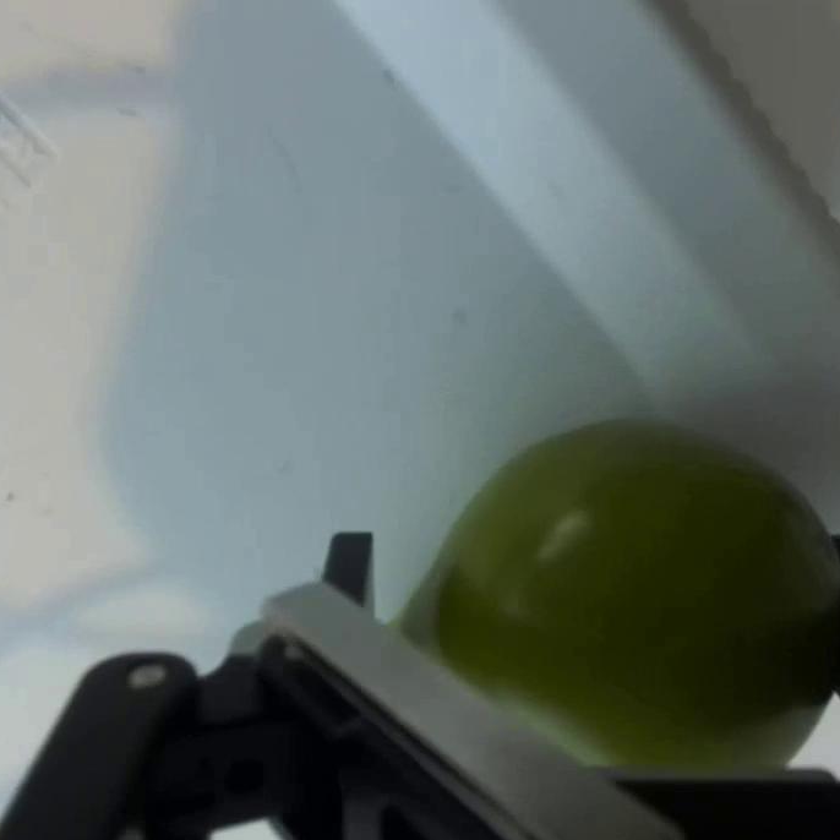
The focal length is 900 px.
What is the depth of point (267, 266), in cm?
16.9
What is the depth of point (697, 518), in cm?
14.3
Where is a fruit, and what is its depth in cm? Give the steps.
Location: (630, 598)
Edge pixels: (482, 489), (821, 709)
Size in pixels = sqrt((821 - 482)^2 + (709 - 489)^2) = 404 px
Real size: about 6.6 cm
Distance from the camera = focal length * real size / size in pixels = 900 * 6.6 / 404 = 14.7 cm
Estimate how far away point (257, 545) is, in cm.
19.0
